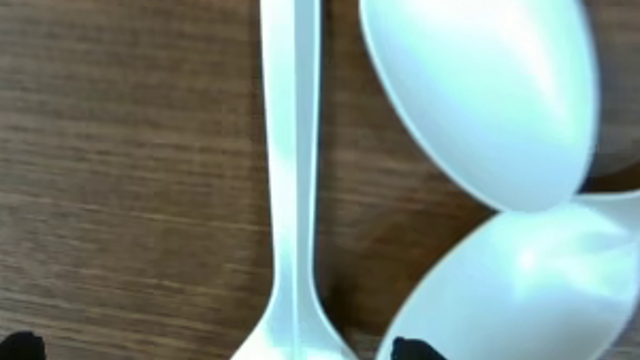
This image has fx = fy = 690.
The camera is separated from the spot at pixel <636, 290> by 151 mm.
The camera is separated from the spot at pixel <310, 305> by 151 mm.
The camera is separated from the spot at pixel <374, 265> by 151 mm.
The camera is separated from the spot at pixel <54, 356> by 152 mm.
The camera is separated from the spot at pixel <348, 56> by 139 mm.
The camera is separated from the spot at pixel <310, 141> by 142 mm.
